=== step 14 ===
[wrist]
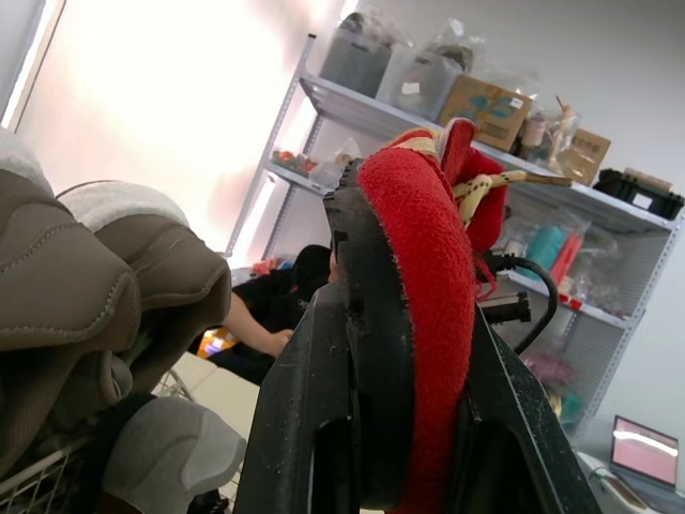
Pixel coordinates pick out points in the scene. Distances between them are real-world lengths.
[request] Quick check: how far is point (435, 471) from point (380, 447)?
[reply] 9 millimeters
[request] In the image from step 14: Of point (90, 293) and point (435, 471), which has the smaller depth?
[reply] point (435, 471)
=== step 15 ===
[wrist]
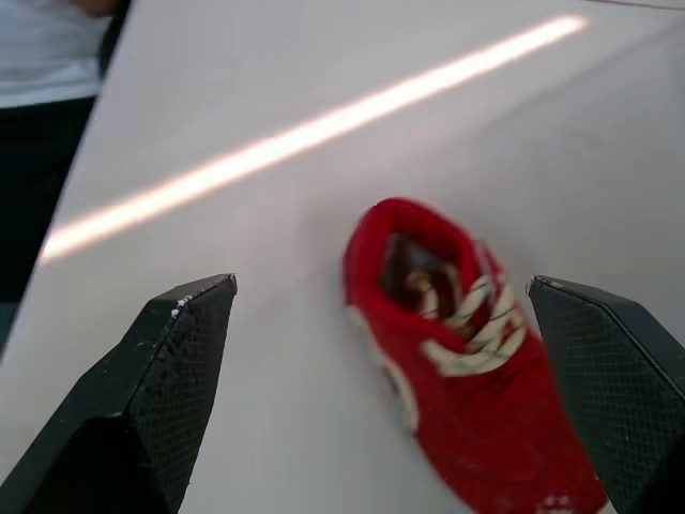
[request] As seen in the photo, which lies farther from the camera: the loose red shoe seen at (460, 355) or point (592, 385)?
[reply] the loose red shoe seen at (460, 355)
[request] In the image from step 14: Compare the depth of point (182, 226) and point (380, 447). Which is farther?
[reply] point (182, 226)
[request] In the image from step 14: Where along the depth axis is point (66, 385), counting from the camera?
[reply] 177 millimeters
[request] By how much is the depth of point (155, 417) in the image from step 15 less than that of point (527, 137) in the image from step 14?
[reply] 1596 millimeters
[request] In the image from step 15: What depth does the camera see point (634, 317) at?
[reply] 71 millimeters
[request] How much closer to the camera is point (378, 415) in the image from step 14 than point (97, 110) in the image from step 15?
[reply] 203 millimeters
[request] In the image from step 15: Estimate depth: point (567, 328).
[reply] 86 millimeters
